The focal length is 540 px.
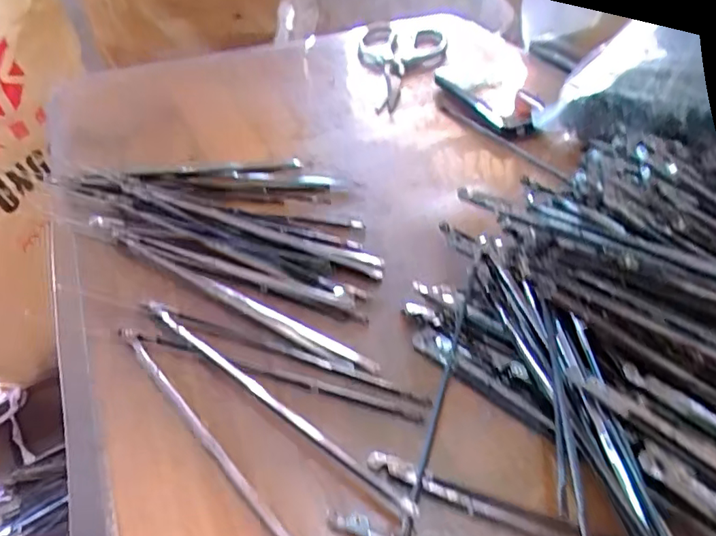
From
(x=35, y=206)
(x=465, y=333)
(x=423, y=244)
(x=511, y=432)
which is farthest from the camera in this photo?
(x=35, y=206)

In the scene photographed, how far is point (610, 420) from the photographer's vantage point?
0.225 metres

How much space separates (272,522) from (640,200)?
0.813 ft

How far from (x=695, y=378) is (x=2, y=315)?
2.843 feet

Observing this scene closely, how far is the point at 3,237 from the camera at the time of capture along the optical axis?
2.460ft

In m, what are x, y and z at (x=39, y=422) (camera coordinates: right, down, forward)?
(-0.514, 0.250, 0.877)

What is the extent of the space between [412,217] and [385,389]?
5.57 inches

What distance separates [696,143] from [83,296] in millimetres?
377

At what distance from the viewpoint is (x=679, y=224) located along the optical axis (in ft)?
0.923

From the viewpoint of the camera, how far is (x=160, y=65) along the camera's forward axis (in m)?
0.598

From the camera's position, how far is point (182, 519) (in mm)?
220

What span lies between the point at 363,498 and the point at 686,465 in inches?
5.01

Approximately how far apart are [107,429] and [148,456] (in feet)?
0.092

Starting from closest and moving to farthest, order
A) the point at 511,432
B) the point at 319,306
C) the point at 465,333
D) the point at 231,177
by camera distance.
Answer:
the point at 511,432
the point at 465,333
the point at 319,306
the point at 231,177

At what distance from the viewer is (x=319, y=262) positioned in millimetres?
331

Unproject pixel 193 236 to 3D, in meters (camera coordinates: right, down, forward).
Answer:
(-0.104, -0.020, 0.345)

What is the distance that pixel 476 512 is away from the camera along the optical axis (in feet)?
0.715

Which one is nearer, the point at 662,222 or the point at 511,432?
the point at 511,432

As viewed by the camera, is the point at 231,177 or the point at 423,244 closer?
the point at 423,244

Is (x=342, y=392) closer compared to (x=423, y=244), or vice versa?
(x=342, y=392)

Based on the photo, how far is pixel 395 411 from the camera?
0.257 metres

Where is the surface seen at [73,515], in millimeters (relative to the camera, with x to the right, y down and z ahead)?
(-119, 104, 228)

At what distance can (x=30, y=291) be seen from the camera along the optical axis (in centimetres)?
77.1
